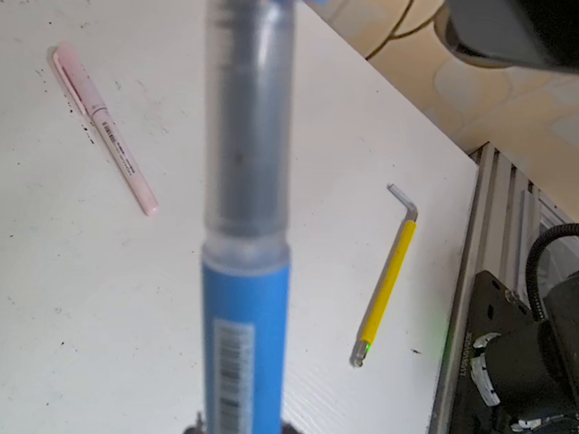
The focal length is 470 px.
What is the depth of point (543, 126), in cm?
57.7
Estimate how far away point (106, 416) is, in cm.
25.1
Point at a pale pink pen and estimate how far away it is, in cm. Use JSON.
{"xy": [67, 64], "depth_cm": 34.5}
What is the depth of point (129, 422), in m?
0.26
